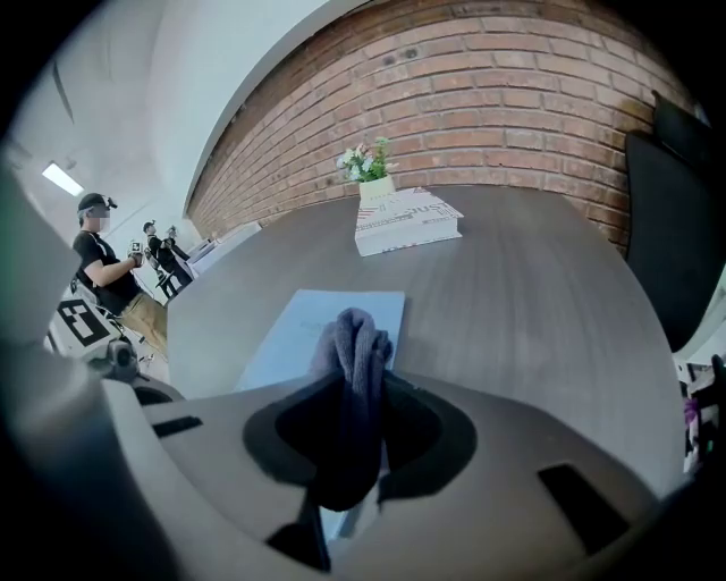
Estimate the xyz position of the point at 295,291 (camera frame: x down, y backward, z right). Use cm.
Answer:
(0.6, -26.1, -10.5)

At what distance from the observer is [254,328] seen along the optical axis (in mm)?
219

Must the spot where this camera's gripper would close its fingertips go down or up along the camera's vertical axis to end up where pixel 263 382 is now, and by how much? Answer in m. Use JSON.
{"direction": "down", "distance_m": 0.041}

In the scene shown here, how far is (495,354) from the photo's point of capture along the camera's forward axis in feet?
0.370

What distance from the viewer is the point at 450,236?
24.8cm

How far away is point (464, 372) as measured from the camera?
4.41 inches

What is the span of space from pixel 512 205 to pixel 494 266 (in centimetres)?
25.6

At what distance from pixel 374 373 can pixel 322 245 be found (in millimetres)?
321

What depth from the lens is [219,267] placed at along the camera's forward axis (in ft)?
1.771

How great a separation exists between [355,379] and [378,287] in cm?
13.6

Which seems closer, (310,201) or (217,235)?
(310,201)

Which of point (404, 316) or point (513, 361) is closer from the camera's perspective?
point (513, 361)

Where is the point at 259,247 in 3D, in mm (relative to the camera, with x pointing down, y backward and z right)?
(-136, -527, -351)

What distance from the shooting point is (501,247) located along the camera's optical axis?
201mm

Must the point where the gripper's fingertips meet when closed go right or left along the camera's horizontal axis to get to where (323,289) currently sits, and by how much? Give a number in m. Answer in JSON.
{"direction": "left", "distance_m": 0.047}

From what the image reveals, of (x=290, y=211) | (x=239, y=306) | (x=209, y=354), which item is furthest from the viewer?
(x=290, y=211)

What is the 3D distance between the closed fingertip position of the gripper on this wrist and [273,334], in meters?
0.127

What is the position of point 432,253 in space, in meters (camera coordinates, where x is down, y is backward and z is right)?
(-0.050, -0.235, 0.104)

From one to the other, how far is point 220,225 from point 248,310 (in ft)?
7.690

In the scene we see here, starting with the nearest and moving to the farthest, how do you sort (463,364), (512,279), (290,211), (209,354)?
(463,364) < (512,279) < (209,354) < (290,211)

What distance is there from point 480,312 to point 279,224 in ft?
2.719

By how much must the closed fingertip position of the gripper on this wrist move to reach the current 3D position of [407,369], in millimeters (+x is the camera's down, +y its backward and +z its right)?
(14, -22, 45)

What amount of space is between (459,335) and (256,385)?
0.199 m

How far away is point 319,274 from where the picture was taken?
279 millimetres

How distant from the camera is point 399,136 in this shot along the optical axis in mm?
446

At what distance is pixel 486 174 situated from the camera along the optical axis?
0.395 metres

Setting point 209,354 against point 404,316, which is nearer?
point 404,316
